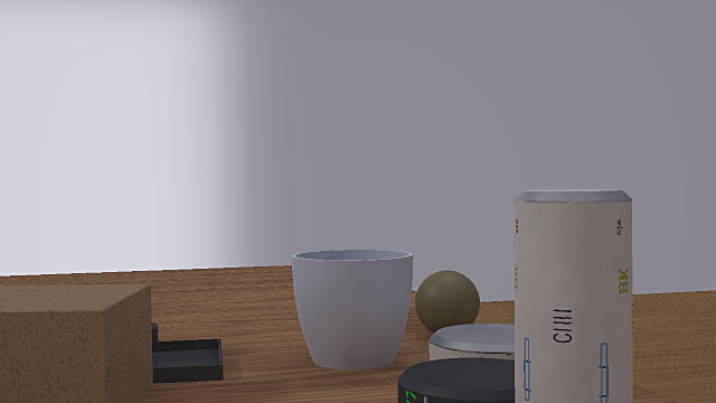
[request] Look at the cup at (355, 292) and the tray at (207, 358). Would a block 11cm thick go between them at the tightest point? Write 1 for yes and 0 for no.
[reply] 0
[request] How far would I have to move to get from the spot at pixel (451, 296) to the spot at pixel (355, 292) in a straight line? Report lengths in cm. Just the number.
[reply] 14
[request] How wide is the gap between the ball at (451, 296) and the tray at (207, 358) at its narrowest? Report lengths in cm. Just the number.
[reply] 17
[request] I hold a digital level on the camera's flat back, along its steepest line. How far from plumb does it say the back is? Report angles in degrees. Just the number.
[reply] 2
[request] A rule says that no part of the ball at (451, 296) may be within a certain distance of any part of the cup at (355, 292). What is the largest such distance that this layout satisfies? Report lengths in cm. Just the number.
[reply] 6
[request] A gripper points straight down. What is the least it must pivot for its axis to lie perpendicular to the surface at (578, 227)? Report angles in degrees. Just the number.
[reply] 90
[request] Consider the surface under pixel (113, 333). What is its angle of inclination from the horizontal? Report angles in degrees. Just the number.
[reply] 90
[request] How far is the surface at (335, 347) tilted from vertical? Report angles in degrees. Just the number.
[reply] 18
